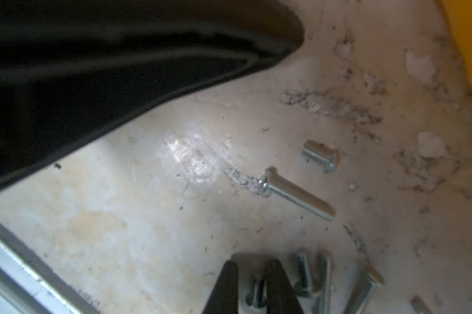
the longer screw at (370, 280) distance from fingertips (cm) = 5.3
